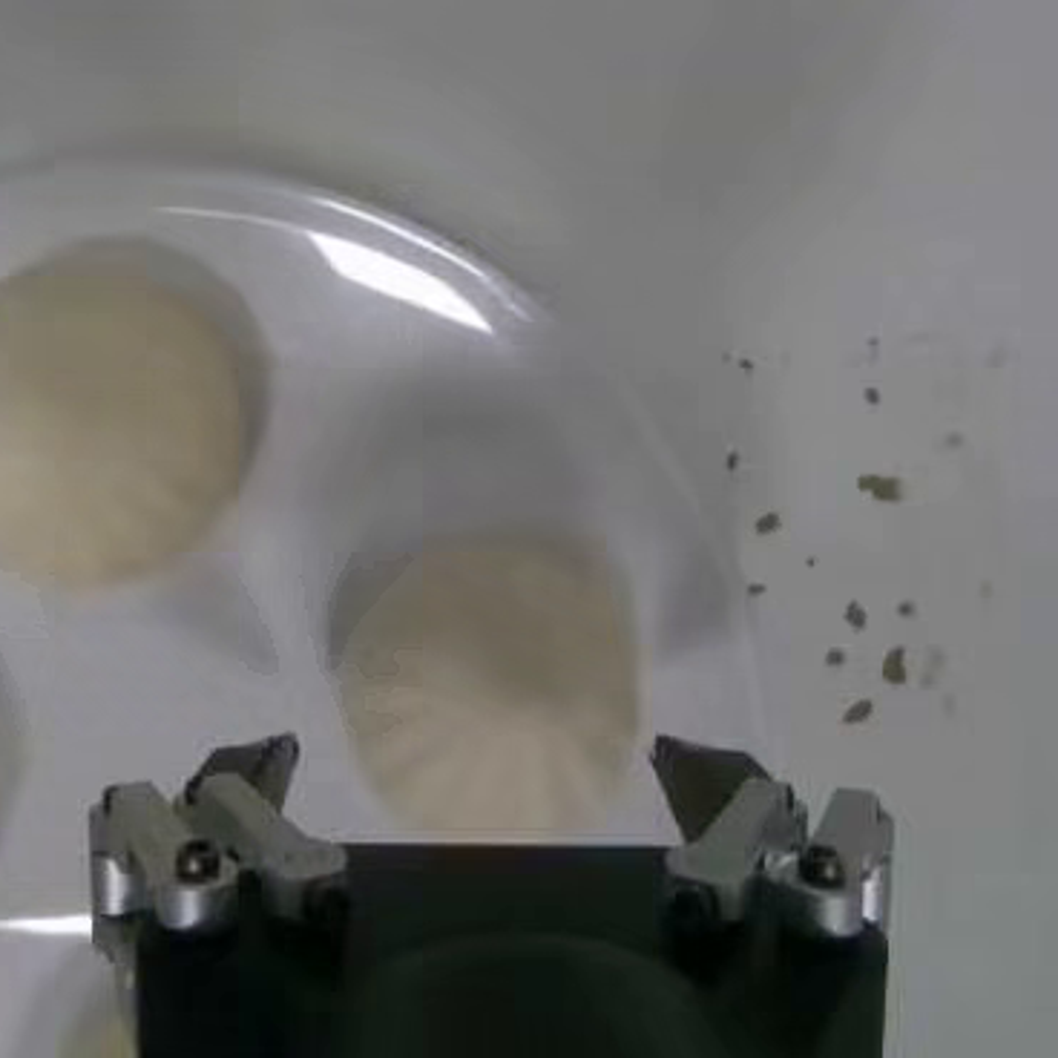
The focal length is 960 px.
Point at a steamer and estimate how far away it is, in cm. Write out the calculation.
Position in the image: (490, 677)
Opposite edges: (334, 679), (639, 679)
Size in the image = 639 - 334 = 305 px
Real size ≈ 8.7 cm
Depth = focal length × real size / size in the image = 960 × 8.7 / 305 = 27.4 cm
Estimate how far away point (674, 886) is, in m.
0.150
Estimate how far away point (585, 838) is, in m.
0.271
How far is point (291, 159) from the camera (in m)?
0.283
